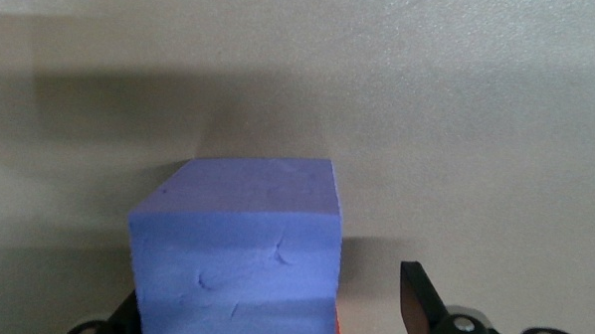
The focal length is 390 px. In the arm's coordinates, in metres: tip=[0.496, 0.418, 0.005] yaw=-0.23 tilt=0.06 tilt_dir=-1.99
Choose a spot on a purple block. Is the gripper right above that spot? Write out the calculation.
Purple block: at (237, 258)
Spot straight below the gripper: (288, 270)
Offset right in the image ≈ -0.009 m
Offset up in the image ≈ 0.035 m
Image right, in the arm's axes = (cos(yaw), sin(yaw)) = (cos(-0.23), sin(-0.23)) = (0.974, -0.228)
Image up, in the arm's axes = (-sin(yaw), cos(yaw)) = (0.228, 0.974)
Move = offset right × image right + offset up × image up = -0.009 × (0.974, -0.228) + 0.035 × (0.228, 0.974) = (-0.001, 0.036) m
Goal = tip + move = (0.496, 0.418) + (-0.001, 0.036) = (0.495, 0.454) m
Distance to move = √((-0.001)² + 0.036²) = 0.036 m
Lined up (within 0.02 m)? 0.036 ≥ 0.02, so no
